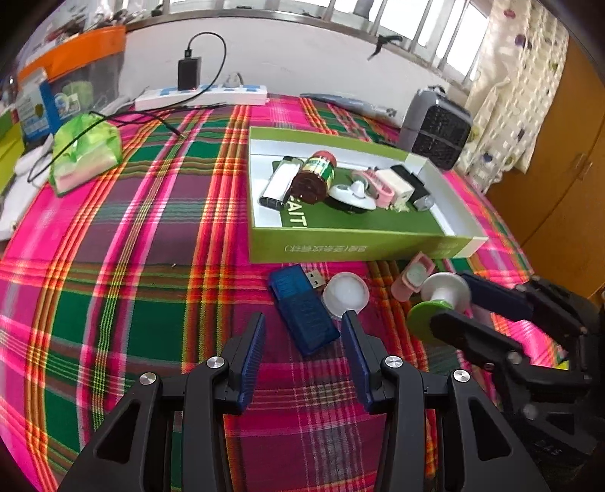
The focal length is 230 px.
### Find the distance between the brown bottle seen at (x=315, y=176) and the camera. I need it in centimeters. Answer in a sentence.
The brown bottle seen at (x=315, y=176) sits 18.1 centimeters from the camera.

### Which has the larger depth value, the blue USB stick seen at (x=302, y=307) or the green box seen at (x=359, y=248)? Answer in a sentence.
Given the blue USB stick seen at (x=302, y=307) and the green box seen at (x=359, y=248), the farther one from the lens is the green box.

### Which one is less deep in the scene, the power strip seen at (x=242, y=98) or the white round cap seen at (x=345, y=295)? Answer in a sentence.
Comparing the power strip seen at (x=242, y=98) with the white round cap seen at (x=345, y=295), the nearer to the camera is the white round cap.

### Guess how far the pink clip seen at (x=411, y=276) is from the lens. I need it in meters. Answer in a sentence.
From where the picture was taken, the pink clip seen at (x=411, y=276) is about 0.151 meters away.

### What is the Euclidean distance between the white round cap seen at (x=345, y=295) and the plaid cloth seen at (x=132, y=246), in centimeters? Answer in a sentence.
The vector from the white round cap seen at (x=345, y=295) to the plaid cloth seen at (x=132, y=246) has a length of 15.5 centimeters.

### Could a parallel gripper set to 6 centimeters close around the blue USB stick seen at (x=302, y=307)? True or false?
True

